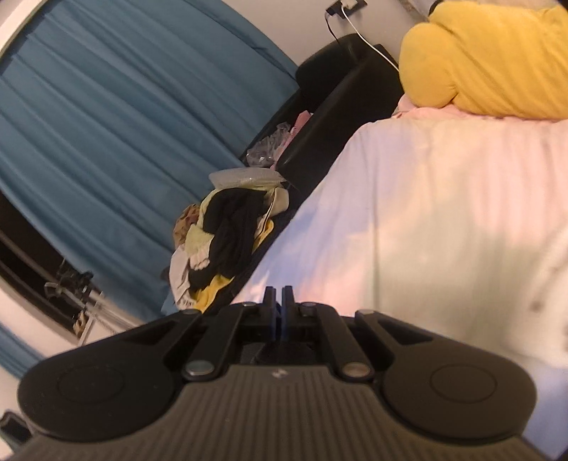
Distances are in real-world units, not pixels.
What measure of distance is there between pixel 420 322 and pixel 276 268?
0.291 meters

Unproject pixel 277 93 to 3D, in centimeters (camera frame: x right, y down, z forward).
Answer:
(-1.3, -82.1, 144.6)

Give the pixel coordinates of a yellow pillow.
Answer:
(497, 60)

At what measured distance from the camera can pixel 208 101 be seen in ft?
4.267

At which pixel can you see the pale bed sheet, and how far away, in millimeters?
(444, 213), 280 millimeters

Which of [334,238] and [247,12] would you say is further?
[247,12]

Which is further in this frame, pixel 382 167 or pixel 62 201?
pixel 62 201

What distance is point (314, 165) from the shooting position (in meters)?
0.850

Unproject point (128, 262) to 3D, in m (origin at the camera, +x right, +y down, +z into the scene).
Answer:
(-0.856, 0.184, 1.312)

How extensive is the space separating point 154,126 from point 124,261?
0.758 metres

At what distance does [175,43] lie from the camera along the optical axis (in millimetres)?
1120

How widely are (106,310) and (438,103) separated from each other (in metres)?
1.559

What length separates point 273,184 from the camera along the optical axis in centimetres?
109.7

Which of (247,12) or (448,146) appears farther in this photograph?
(247,12)

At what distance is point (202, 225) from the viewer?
1093mm

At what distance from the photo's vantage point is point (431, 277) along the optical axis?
0.839 ft

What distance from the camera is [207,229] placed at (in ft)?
3.454

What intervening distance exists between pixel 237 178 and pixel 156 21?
110.5cm

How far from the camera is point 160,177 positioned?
1.306 m

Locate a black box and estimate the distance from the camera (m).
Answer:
(320, 135), 0.822 m
